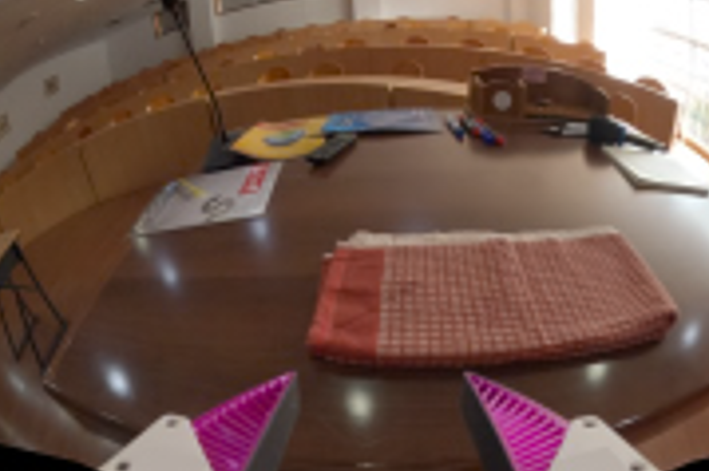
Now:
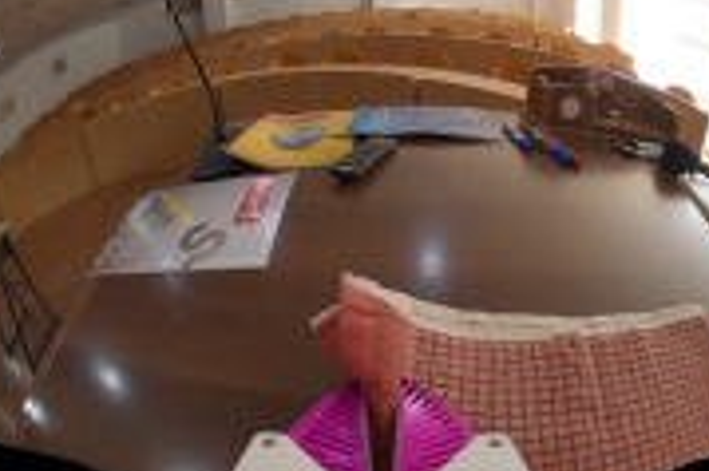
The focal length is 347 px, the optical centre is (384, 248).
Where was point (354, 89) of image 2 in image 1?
[335, 99]
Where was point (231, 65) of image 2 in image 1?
[220, 81]
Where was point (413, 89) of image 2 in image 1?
[389, 96]
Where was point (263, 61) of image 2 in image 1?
[250, 76]
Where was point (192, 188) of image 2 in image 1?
[204, 175]
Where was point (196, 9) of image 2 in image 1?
[183, 27]
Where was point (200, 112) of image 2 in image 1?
[193, 127]
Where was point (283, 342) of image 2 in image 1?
[273, 251]
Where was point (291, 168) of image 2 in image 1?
[278, 159]
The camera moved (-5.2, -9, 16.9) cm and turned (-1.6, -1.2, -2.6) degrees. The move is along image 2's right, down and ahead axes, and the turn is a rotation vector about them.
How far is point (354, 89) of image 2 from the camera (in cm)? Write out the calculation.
Same point in image 1: (335, 99)
Lens distortion: too large to triangulate
Depth by eye ≈ 203.5 cm
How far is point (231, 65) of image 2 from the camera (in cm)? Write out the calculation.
Same point in image 1: (220, 81)
Lens distortion: too large to triangulate
Depth by eye ≈ 337.5 cm
